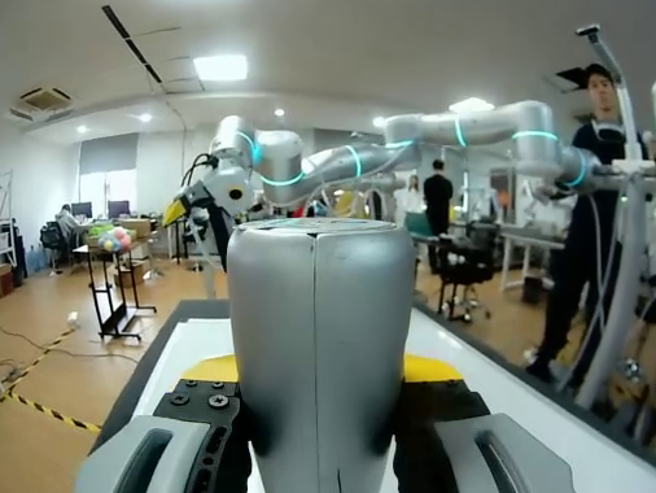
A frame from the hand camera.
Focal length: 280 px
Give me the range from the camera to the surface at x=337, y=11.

1.64 meters

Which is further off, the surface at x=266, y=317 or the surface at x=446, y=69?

the surface at x=446, y=69

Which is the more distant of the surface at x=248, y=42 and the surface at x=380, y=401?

the surface at x=248, y=42

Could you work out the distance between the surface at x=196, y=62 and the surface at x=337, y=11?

1.63 meters

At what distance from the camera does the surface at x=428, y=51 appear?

2.17 meters

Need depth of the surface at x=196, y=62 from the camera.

2.24 meters

